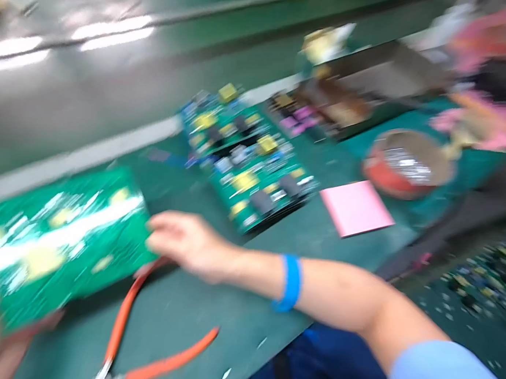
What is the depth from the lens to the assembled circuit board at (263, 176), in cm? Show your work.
Opposite edges: (217, 194), (294, 151)
Actual size parallel to the image plane ≈ 13.0 cm
Size in the image = √((294 − 217)² + (194 − 151)²) = 88 px
Focal length ≈ 220 px
Depth = focal length × actual size / size in the image = 220 × 13.0 / 88 = 32.5 cm
